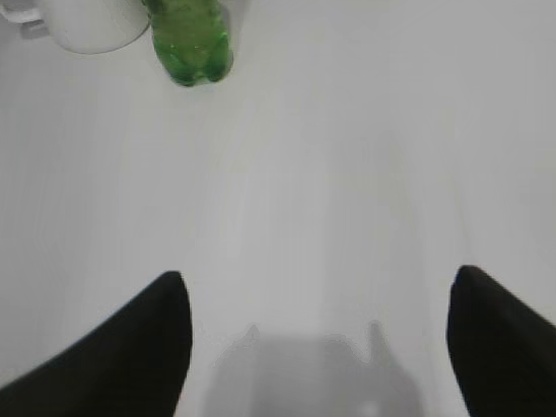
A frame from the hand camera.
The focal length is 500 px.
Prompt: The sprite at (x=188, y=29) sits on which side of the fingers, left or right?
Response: Left.

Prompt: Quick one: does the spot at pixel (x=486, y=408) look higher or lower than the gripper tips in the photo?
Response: Lower.

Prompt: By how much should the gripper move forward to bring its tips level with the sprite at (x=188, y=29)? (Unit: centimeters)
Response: 28.6 centimeters.

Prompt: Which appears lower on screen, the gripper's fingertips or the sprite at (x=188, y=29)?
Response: The gripper's fingertips.

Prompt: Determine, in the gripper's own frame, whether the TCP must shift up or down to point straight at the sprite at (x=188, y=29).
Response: Up.

